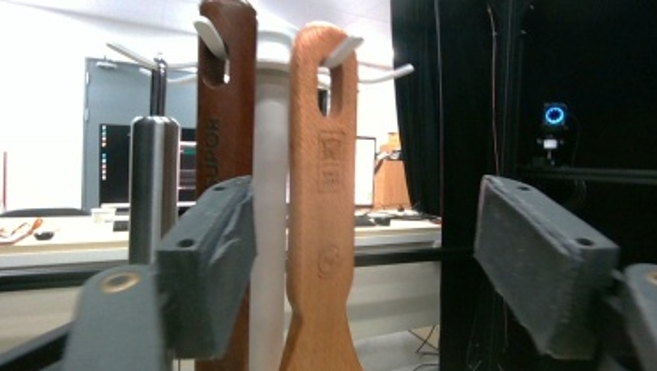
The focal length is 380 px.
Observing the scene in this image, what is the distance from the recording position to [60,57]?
3.528m

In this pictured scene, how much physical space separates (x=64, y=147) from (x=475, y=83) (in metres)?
3.738

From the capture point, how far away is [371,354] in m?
1.944

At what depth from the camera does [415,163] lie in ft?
7.062

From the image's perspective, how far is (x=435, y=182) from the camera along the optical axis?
6.808 ft

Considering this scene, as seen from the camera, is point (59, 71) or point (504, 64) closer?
point (504, 64)

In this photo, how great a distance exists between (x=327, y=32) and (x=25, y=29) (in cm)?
447.7

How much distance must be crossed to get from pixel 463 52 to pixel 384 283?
1030 millimetres

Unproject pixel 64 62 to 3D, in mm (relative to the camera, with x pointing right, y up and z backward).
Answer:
(-2478, 1153, -3540)

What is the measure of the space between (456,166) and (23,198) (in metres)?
3.852

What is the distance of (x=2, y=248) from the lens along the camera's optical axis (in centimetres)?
110.4

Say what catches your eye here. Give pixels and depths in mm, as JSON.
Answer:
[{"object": "dark utensil", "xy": [225, 99], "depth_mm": 112}, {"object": "light spatula", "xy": [325, 212], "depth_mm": 125}]

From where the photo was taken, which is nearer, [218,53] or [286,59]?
[218,53]

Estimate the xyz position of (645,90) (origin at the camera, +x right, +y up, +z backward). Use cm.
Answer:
(89.2, 26.6, -105.8)

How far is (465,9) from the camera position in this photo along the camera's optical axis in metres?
1.328

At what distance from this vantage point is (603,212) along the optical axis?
1199mm

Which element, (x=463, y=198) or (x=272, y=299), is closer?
(x=272, y=299)

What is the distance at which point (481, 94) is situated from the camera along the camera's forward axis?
1.371 meters
